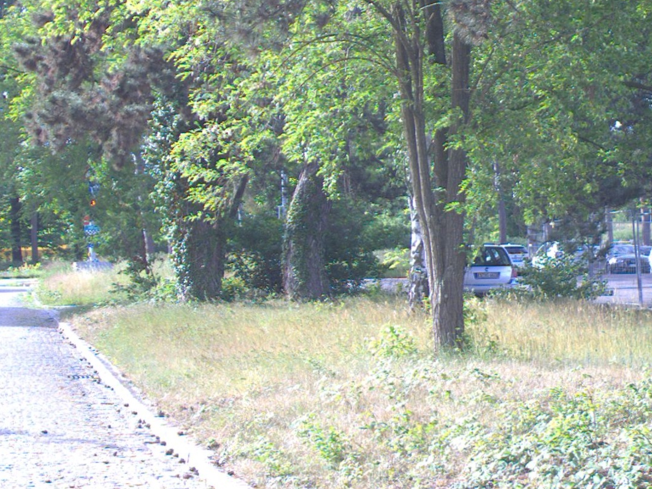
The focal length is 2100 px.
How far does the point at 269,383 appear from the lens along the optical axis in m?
19.0

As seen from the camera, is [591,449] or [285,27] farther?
[285,27]

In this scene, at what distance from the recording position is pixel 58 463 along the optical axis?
50.7 feet

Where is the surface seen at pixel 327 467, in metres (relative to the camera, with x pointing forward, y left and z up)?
(13.19, -0.01, -1.39)

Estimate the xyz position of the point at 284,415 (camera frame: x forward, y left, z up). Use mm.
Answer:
(15850, 316, -1281)

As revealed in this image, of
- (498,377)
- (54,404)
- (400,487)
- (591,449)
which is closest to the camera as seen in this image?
(591,449)

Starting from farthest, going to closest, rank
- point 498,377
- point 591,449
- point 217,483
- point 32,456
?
1. point 498,377
2. point 32,456
3. point 217,483
4. point 591,449

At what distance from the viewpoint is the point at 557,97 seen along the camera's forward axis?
25241 millimetres

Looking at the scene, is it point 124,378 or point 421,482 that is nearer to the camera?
point 421,482

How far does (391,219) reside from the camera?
48.8 metres

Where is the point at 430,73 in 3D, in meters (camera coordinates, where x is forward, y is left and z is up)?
(21.69, -1.08, 1.75)

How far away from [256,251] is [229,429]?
3128 cm

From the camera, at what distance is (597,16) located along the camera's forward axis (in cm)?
2487

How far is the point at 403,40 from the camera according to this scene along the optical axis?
873 inches

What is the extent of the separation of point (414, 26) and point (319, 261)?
18.7 m

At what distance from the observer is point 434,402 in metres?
15.9

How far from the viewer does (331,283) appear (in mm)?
40244

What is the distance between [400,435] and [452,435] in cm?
64

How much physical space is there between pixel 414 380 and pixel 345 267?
74.1 feet

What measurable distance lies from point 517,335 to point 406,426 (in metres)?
7.67

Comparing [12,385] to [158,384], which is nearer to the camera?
[158,384]

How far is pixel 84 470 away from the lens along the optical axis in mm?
14914

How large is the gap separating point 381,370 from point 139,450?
3356 mm
